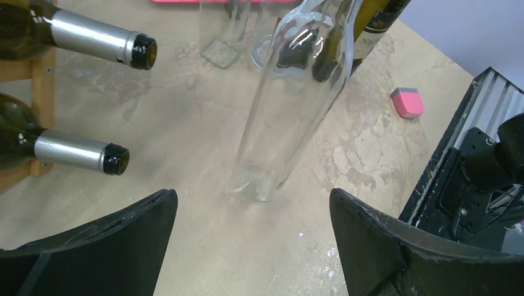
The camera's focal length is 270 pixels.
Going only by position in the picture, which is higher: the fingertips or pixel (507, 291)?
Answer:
the fingertips
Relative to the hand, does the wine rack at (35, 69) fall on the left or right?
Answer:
left
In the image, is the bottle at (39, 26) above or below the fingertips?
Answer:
above
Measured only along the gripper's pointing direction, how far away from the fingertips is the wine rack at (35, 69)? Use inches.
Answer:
5.7 in
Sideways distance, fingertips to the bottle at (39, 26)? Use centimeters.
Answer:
left: 16.0 cm
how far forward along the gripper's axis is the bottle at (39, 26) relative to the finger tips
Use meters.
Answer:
0.118 m
